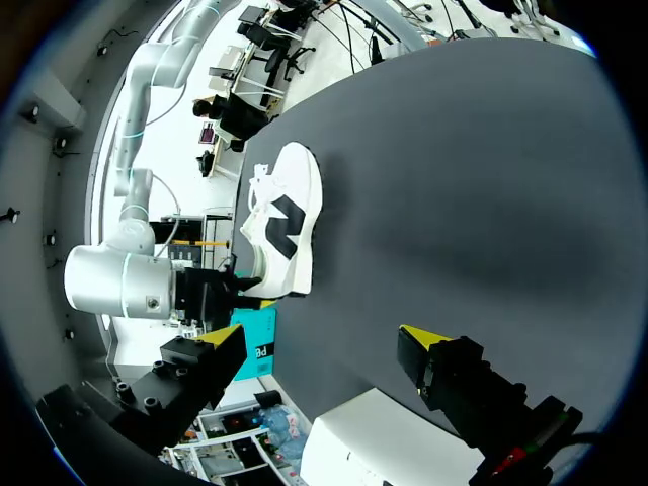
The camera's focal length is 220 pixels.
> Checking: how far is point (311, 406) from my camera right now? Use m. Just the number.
0.500
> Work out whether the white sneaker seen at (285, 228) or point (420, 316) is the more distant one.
white sneaker seen at (285, 228)
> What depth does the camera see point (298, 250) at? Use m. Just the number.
0.365
